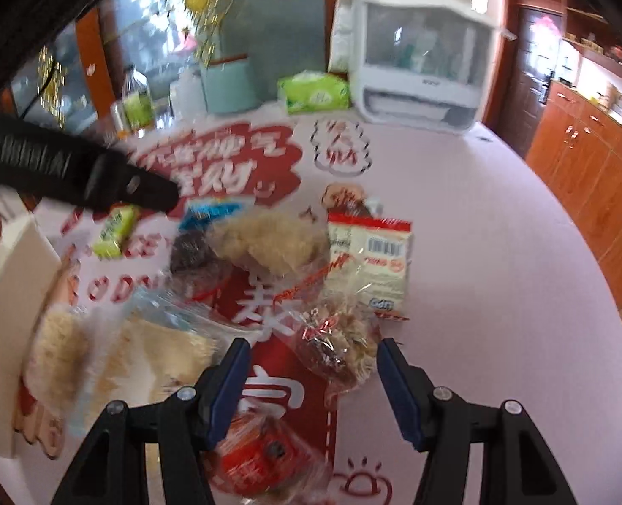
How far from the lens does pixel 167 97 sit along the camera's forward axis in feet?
1.590

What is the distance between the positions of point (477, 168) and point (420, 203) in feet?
0.584

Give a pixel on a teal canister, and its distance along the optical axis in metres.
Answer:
(228,86), 0.434 metres

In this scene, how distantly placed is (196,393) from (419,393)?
7.6cm

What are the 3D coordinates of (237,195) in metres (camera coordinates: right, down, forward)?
(-0.084, -0.065, 0.282)

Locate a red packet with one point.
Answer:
(258,453)

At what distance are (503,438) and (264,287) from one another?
0.183 meters

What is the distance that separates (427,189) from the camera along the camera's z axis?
0.287 meters

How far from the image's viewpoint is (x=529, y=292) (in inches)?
7.38

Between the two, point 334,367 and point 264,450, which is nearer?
point 264,450

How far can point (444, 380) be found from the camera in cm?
14.5

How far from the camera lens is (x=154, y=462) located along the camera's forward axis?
0.090 meters

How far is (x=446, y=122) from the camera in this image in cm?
41.1

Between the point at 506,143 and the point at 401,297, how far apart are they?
10.106ft

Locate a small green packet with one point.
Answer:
[114, 230]

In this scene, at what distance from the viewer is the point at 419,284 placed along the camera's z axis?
19.8cm

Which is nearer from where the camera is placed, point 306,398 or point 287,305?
point 306,398

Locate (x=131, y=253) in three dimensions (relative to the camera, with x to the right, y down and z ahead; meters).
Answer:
(-0.195, -0.004, 0.232)

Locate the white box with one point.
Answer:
(13, 301)

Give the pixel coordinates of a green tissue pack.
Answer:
[313, 95]

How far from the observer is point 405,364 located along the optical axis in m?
0.090

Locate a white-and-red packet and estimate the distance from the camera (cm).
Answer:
(372, 255), 18.5 cm
